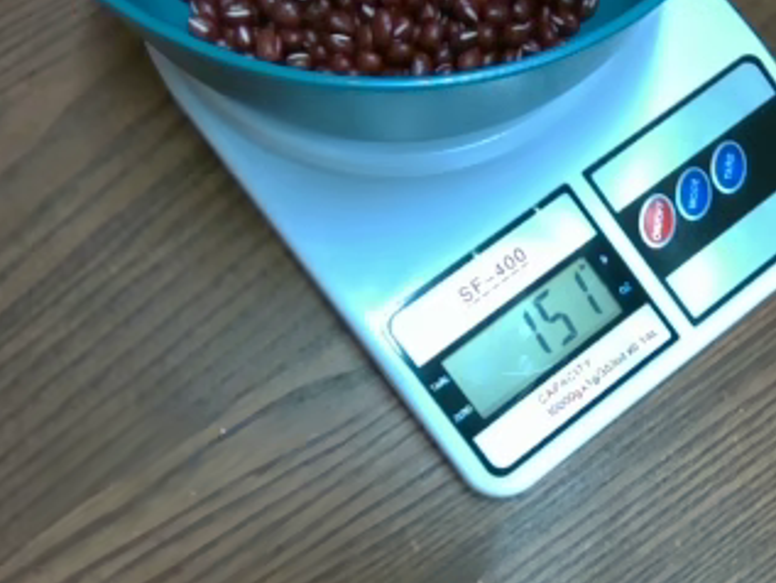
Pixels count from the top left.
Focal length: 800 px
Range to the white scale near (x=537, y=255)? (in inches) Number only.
8.9

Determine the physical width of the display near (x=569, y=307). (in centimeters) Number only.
2.1

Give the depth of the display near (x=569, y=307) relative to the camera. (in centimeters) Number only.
22.8

